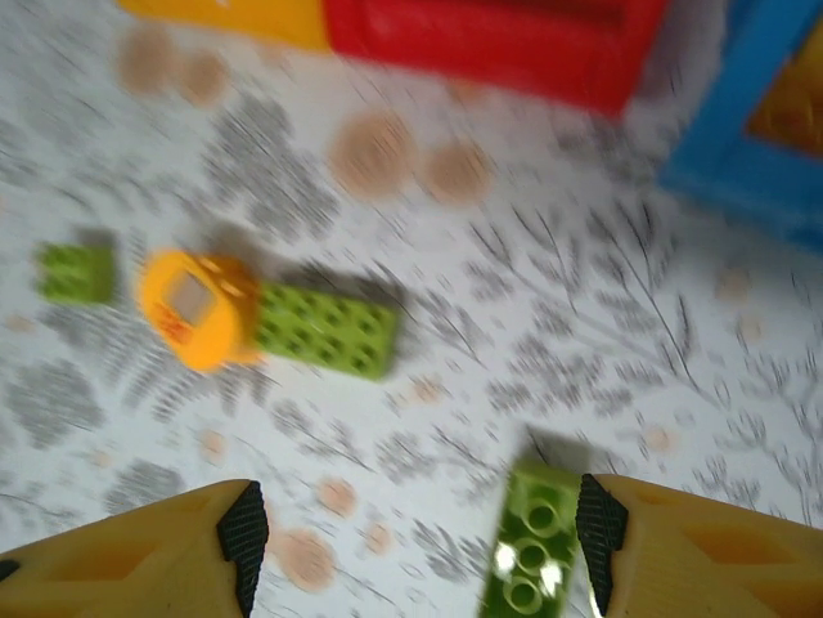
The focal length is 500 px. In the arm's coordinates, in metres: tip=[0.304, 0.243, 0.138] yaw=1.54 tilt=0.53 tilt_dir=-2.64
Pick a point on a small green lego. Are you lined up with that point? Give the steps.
Small green lego: at (73, 274)
Spot straight below the gripper: (503, 393)
Gap right in the image ≈ -0.221 m
Gap up in the image ≈ 0.058 m
Image right, in the arm's axes = (cos(yaw), sin(yaw)) = (cos(1.54), sin(1.54)) = (0.031, 1.000)
Image up, in the arm's axes = (-sin(yaw), cos(yaw)) = (-1.000, 0.031)
Move = gap right × image right + gap up × image up = -0.221 × (0.031, 1.000) + 0.058 × (-1.000, 0.031) = (-0.065, -0.219) m
Target = tip + move = (0.304, 0.243) + (-0.065, -0.219) = (0.239, 0.024) m
Distance to move = √((-0.065)² + (-0.219)²) = 0.228 m
Lined up (within 0.02 m)? 0.228 ≥ 0.02, so no
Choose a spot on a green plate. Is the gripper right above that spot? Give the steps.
Green plate: at (328, 331)
Spot straight below the gripper: (503, 393)
Gap right in the image ≈ -0.073 m
Gap up in the image ≈ 0.028 m
Image right, in the arm's axes = (cos(yaw), sin(yaw)) = (cos(1.54), sin(1.54)) = (0.031, 1.000)
Image up, in the arm's axes = (-sin(yaw), cos(yaw)) = (-1.000, 0.031)
Move = gap right × image right + gap up × image up = -0.073 × (0.031, 1.000) + 0.028 × (-1.000, 0.031) = (-0.030, -0.072) m
Target = tip + move = (0.304, 0.243) + (-0.030, -0.072) = (0.274, 0.171) m
Distance to move = √((-0.030)² + (-0.072)²) = 0.078 m
Lined up (within 0.02 m)? 0.078 ≥ 0.02, so no
